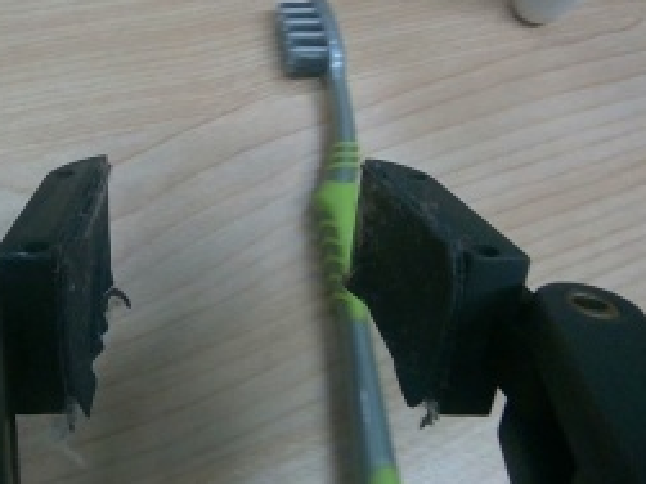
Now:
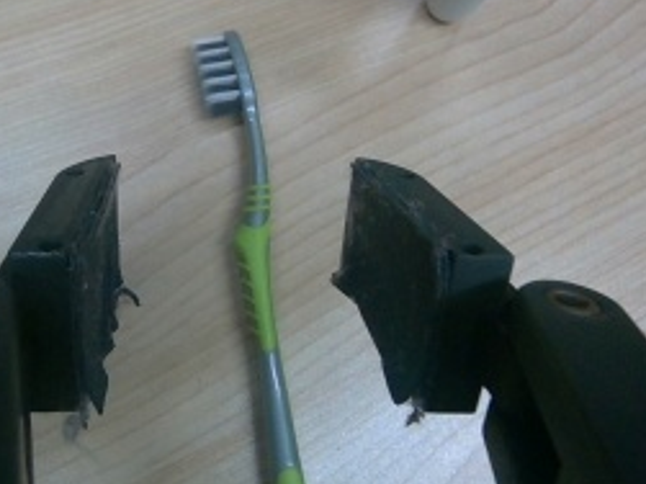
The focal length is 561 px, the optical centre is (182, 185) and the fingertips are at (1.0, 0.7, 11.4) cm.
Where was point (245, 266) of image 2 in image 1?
[331, 223]
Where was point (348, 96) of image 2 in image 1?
[434, 79]
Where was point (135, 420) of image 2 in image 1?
[181, 396]
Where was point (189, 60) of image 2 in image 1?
[269, 22]
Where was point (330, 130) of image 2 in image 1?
[417, 108]
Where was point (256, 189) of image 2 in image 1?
[343, 146]
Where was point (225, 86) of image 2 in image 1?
[311, 41]
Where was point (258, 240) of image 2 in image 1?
[346, 196]
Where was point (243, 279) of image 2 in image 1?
[327, 239]
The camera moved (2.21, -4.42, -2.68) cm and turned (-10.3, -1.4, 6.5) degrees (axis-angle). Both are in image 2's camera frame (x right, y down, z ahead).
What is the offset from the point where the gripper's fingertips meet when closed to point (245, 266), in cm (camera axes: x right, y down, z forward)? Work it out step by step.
In image 1: (331, 223)
Lens distortion: small
With the camera's turn undone = (331, 223) rotated by (10.3, 1.4, -6.5) degrees = (344, 104)
Disparity in y = 104 - 266 = -162 px
Pixels from centre = 104 - 185 = -81 px
Depth = (focal length * move down - pixels from centre * move ahead) / disparity = (561 * (-4.42) - (-81) * (-2.68)) / (-162) = (-2479.62 - 217.08) / (-162) = -2696.7 / (-162) = 16.6 cm
Right of the camera = (x - centre x) * depth / focal length = (245 - 182) * 16.6 / 561 = 1.9 cm
Down from the camera = (y - centre y) * depth / focal length = (266 - 185) * 16.6 / 561 = 2.4 cm
Offset = (right, down, depth) - fingertips = (1.9, 2.4, 16.6) - (1.0, 0.7, 11.4) = (0.9, 1.7, 5.2) cm
Between the fingers? no
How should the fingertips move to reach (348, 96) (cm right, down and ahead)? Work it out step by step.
In image 1: (434, 79)
Lens distortion: small
With the camera's turn undone = (434, 79) rotated by (10.3, 1.4, -6.5) degrees = (445, -64)
Disparity in y = -64 - 96 = -160 px
Pixels from centre = -64 - 185 = -249 px
Depth = (focal length * move down - pixels from centre * move ahead) / disparity = (561 * (-4.42) - (-249) * (-2.68)) / (-160) = (-2479.62 - 667.32) / (-160) = -3146.94 / (-160) = 19.7 cm
Right of the camera = (x - centre x) * depth / focal length = (348 - 182) * 19.7 / 561 = 5.8 cm
Down from the camera = (y - centre y) * depth / focal length = (96 - 185) * 19.7 / 561 = -3.1 cm
Offset = (right, down, depth) - fingertips = (5.8, -3.1, 19.7) - (1.0, 0.7, 11.4) = (4.8, -3.8, 8.3) cm
Between the fingers? no
